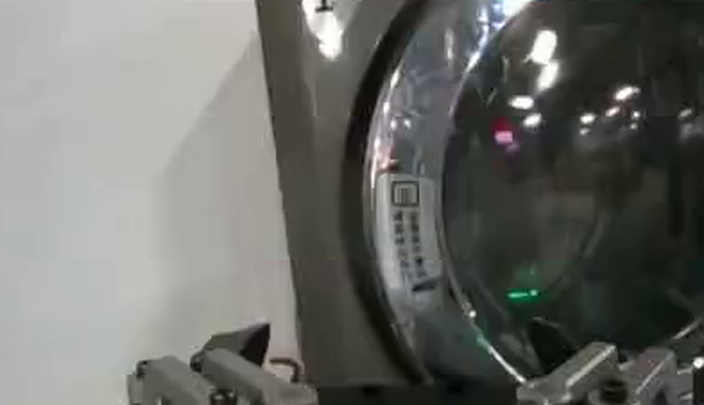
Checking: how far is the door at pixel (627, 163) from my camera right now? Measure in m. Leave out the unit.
0.61

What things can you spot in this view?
Round glossy door, grey appliance front, white label, white surface, gripper parts

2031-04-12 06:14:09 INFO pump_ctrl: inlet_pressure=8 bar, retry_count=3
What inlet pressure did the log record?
8 bar

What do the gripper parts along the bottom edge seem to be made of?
They look like they are mostly made of grey metal, with darker tips.

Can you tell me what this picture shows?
It is a close view of a grey appliance with a round, glossy door, like a washer or dryer, beside a plain white surface, with gripper parts at the bottom.

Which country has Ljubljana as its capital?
Slovenia

